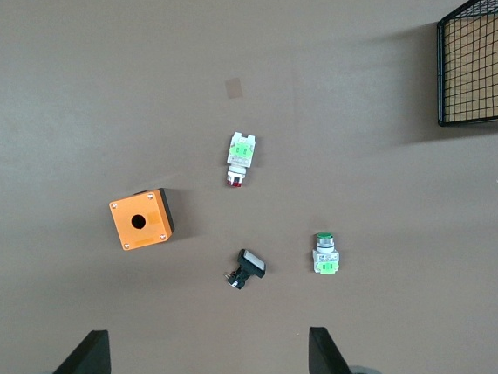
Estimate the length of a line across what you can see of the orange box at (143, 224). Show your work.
Physical size ≈ 7.9 cm
Endpoints: (135, 194), (149, 244)
Size in the image = √((149 − 135)² + (244 − 194)²) = 52 px
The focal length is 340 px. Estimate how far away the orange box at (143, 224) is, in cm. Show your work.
Distance = focal length × physical size ÷ size in the image = 340 × 7.9 ÷ 52 = 51.7 cm
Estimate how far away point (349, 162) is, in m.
0.548
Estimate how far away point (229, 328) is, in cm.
60.2
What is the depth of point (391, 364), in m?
0.610
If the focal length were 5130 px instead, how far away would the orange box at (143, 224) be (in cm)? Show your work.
Distance = focal length × physical size ÷ size in the image = 5130 × 7.9 ÷ 52 = 779.4 cm
